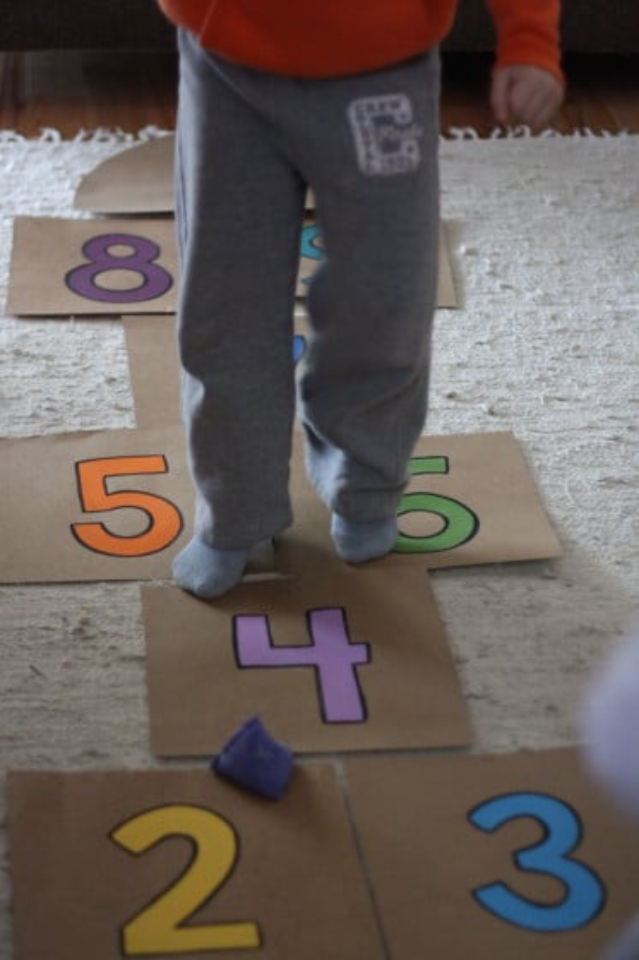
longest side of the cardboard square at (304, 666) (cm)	30
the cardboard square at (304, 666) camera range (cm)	232
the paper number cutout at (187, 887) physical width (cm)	13
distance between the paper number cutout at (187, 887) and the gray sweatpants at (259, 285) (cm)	58
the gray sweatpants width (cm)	24
